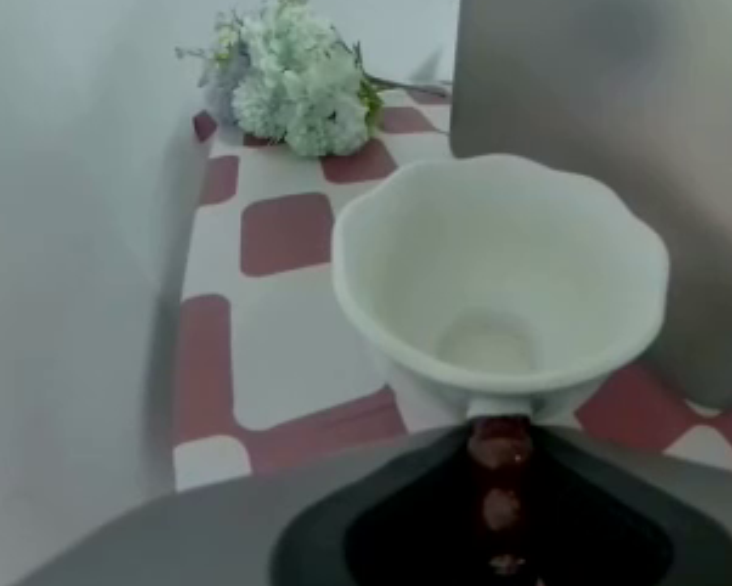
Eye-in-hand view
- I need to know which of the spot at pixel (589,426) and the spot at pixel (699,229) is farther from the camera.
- the spot at pixel (589,426)
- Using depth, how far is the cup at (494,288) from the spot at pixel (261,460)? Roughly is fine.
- approx. 12 cm
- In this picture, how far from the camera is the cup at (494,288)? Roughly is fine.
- approx. 13 cm
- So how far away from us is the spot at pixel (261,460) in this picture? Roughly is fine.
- approx. 16 cm
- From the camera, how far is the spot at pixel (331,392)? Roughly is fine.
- approx. 18 cm
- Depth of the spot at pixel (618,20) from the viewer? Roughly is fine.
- approx. 11 cm
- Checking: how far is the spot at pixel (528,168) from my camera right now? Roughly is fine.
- approx. 11 cm
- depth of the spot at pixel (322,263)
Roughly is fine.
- approx. 23 cm
